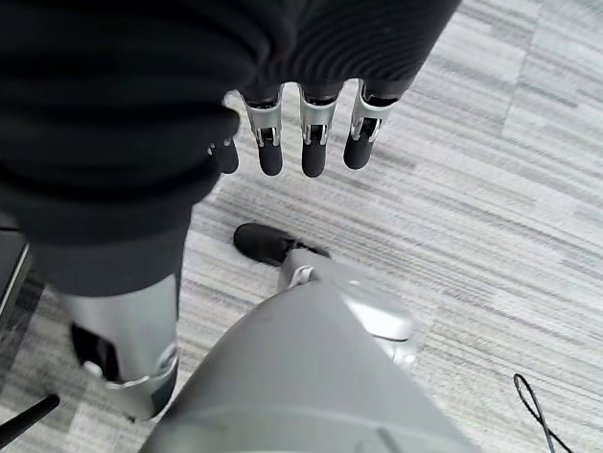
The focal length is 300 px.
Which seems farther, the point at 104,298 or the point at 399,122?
the point at 399,122

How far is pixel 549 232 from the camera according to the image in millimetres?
602

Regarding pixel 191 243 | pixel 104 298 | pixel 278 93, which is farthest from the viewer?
pixel 191 243

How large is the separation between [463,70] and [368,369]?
67.7 cm

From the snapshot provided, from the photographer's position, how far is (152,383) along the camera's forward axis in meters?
0.080

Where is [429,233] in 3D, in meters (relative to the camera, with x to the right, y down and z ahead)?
(0.241, 0.014, 0.585)

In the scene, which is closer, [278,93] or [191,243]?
[278,93]

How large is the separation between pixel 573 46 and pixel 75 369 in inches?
45.30

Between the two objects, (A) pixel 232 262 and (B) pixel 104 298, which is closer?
(B) pixel 104 298

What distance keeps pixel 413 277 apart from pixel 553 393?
340mm

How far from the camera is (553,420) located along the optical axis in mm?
567

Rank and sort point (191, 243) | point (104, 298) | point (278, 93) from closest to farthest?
point (104, 298), point (278, 93), point (191, 243)

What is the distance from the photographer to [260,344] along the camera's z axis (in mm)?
127

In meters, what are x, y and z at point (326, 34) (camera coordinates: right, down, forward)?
(0.006, -0.045, 0.073)

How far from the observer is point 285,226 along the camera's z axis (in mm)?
565

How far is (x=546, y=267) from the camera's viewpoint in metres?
0.595

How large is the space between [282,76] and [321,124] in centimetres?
8.9

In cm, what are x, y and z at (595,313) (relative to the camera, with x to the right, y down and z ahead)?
(56.0, 16.6, 59.5)

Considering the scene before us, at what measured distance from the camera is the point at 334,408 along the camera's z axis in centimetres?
9.3

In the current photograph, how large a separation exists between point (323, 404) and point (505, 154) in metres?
0.673

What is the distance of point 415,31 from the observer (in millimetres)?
79

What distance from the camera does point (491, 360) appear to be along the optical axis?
0.572m

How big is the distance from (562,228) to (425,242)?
267 millimetres
